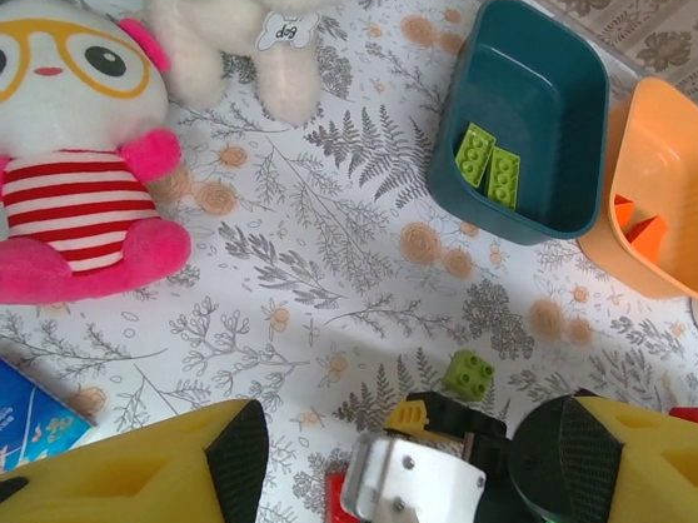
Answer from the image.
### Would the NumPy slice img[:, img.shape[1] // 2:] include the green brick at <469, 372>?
Yes.

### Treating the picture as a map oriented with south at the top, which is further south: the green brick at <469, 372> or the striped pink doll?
The striped pink doll.

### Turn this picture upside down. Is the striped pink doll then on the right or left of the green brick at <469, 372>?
Right.

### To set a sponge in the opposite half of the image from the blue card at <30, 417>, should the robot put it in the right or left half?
Right.

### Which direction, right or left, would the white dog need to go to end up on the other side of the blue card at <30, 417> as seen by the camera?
Left.

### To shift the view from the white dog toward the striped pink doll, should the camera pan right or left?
Left.

